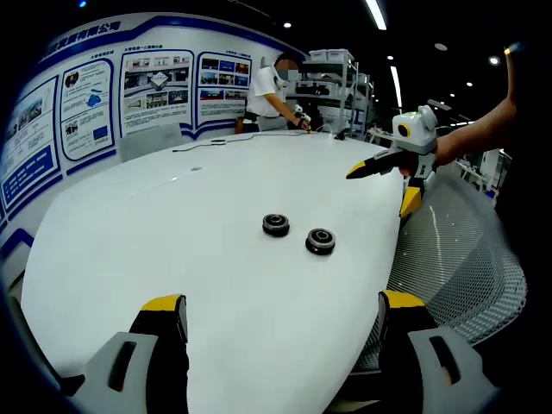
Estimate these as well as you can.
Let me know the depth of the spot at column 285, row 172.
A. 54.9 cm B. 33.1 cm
A.
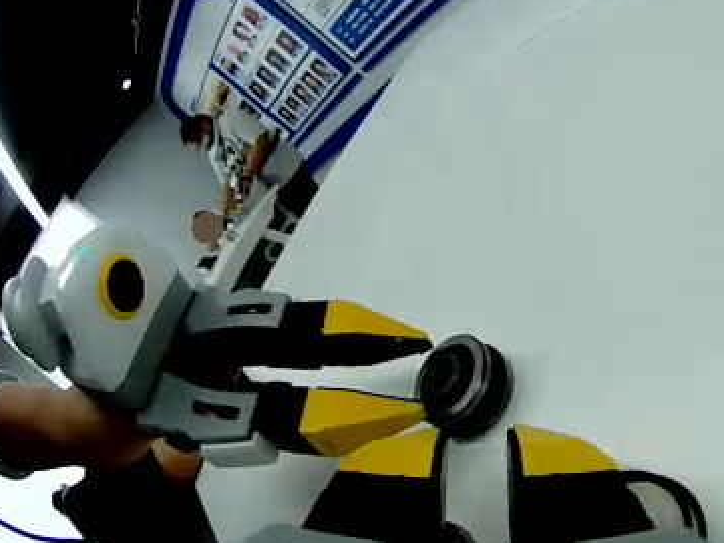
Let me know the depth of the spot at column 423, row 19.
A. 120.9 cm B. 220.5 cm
B.
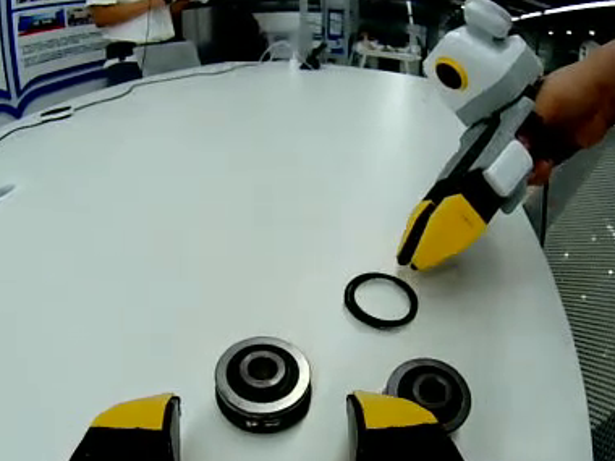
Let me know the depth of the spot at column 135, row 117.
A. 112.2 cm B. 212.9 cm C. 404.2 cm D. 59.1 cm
D.
